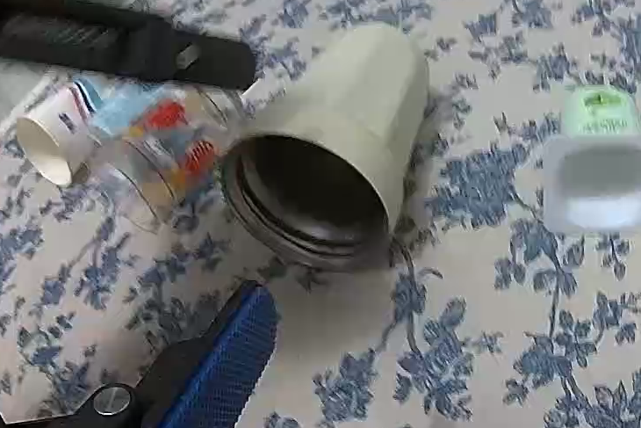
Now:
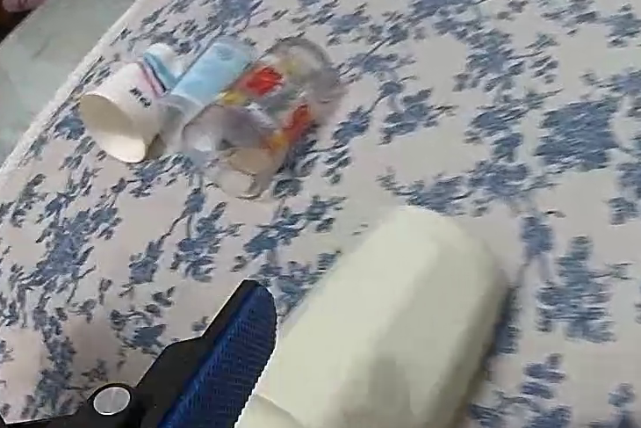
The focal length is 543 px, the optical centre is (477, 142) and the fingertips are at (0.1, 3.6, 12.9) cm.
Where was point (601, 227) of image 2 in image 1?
[480, 291]
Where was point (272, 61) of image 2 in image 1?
[179, 96]
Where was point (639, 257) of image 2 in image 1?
[517, 327]
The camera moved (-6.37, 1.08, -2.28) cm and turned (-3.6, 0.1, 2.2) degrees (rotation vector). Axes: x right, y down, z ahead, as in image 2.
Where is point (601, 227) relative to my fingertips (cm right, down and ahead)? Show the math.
In image 1: (480, 291)
Lens distortion: small
Without the rotation = (480, 291) rotated by (3.6, -0.1, -2.2) degrees = (484, 255)
Disparity in x = 484 - 601 = -117 px
Pixels from centre = 484 - 477 = 7 px
Depth = (focal length * move right - pixels from centre * move ahead) / disparity = (543 * (-6.37) - 7 * (-2.28)) / (-117) = (-3458.91 - (-15.96)) / (-117) = -3442.95 / (-117) = 29.4 cm
Right of the camera ≈ 6.9 cm
Down from the camera ≈ 4.7 cm
Offset = (right, down, depth) - fingertips = (6.9, 4.7, 29.4) - (0.1, 3.6, 12.9) = (6.8, 1.1, 16.5) cm
If I closed now, would that point be between the fingertips? no
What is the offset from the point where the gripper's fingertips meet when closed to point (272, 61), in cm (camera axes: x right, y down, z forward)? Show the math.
In image 1: (179, 96)
Lens distortion: too large to triangulate
Depth by eye ≈ 34.1 cm
Right of the camera ≈ -13.7 cm
Down from the camera ≈ -5.4 cm
Offset = (right, down, depth) - fingertips = (-13.7, -5.4, 34.1) - (0.1, 3.6, 12.9) = (-13.8, -9.0, 21.2) cm
If I closed now, would that point be between the fingertips? no
